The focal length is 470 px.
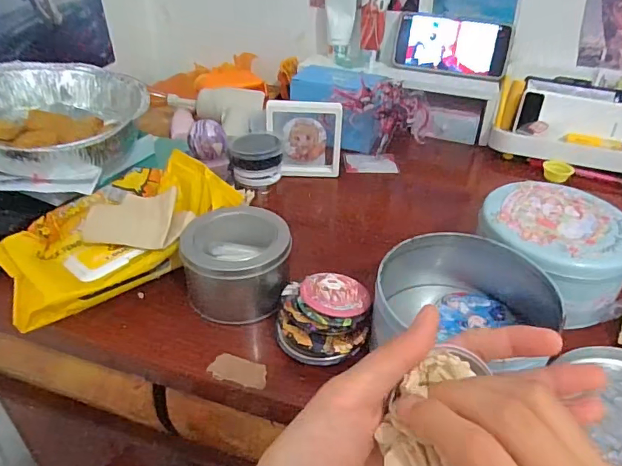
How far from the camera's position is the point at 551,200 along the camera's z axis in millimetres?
424

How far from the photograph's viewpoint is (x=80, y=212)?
1.462 feet

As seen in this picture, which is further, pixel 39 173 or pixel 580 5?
pixel 580 5

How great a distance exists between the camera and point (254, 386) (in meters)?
0.35

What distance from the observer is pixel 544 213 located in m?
0.41

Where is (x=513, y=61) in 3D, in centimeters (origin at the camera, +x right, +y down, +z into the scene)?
(29.8, -25.1, 67.7)

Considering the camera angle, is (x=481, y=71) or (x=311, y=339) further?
(x=481, y=71)

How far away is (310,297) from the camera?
351 millimetres

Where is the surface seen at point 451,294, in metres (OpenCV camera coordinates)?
(0.125, 0.054, 0.410)

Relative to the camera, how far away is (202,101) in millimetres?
634

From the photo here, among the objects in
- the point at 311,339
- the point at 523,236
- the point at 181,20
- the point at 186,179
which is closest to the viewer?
the point at 311,339

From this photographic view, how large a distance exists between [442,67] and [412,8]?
0.10 meters

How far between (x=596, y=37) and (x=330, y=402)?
679mm

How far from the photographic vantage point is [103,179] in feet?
1.62

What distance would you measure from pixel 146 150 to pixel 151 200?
0.14 meters

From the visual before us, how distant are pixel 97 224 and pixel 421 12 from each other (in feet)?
1.76

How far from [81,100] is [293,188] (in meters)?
0.27

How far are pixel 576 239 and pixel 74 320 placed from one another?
1.373 feet

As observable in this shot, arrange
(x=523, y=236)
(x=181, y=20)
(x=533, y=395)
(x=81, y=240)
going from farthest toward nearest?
(x=181, y=20), (x=81, y=240), (x=523, y=236), (x=533, y=395)

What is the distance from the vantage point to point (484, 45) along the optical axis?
668mm

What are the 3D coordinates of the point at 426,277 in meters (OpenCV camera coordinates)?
(0.101, 0.039, 0.407)

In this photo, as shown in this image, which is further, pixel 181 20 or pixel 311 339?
pixel 181 20

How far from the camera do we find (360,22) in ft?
2.30
